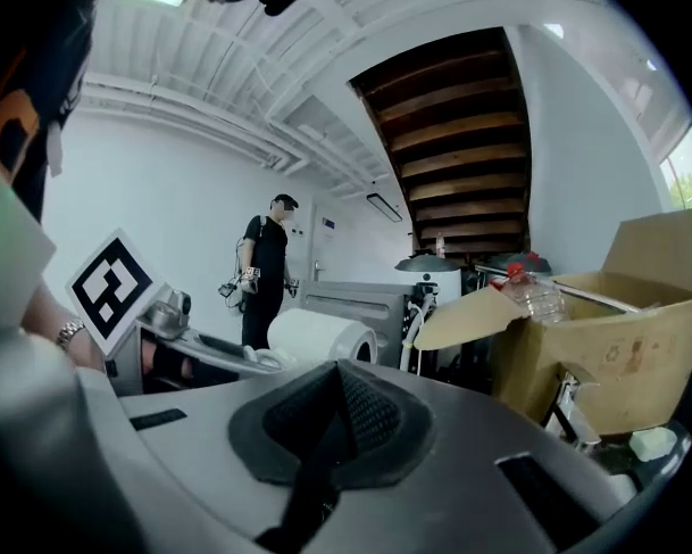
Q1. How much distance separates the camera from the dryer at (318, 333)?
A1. 16cm.

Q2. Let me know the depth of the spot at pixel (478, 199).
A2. 144cm.

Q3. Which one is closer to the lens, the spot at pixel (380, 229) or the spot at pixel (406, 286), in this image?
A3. The spot at pixel (406, 286).

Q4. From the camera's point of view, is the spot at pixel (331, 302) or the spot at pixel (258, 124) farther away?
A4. The spot at pixel (258, 124).

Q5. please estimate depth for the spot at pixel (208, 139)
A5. 125cm.

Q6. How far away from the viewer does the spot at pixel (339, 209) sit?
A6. 281cm.

